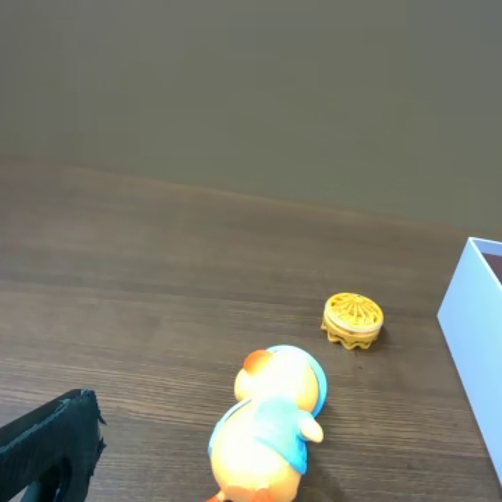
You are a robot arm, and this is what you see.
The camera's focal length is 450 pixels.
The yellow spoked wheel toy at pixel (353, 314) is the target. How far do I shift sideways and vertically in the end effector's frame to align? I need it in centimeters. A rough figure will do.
right 3 and down 14
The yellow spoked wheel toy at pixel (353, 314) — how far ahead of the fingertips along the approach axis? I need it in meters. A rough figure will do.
0.25
